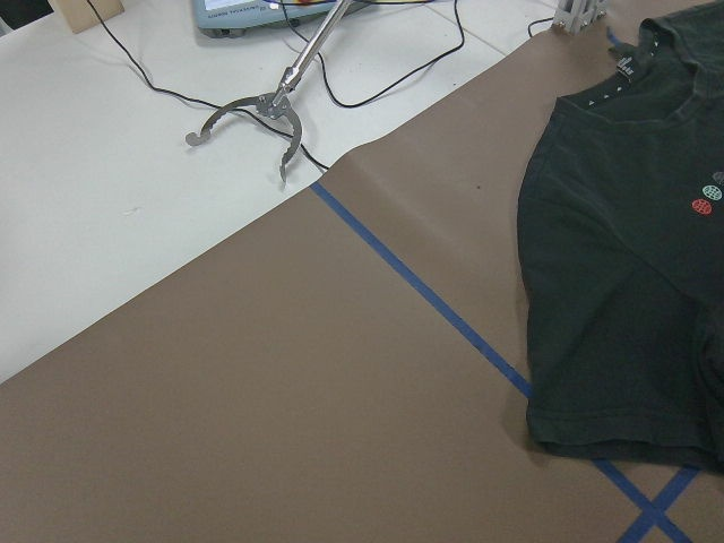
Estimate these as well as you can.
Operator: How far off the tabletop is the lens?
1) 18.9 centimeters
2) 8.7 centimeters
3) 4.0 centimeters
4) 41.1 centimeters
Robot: 4
